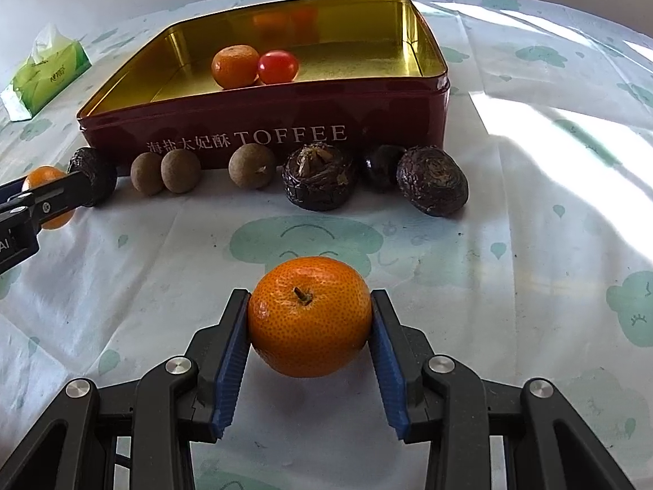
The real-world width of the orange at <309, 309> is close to 38mm.
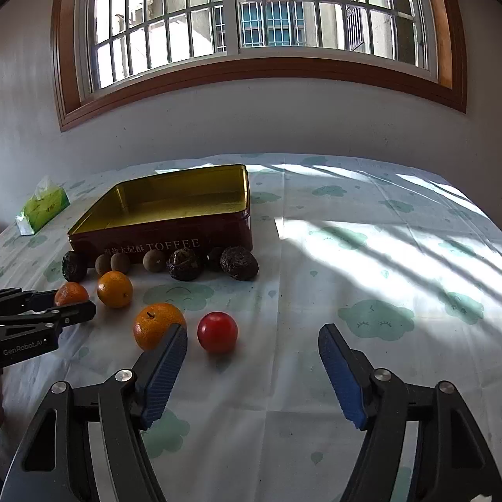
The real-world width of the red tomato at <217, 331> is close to 28mm.
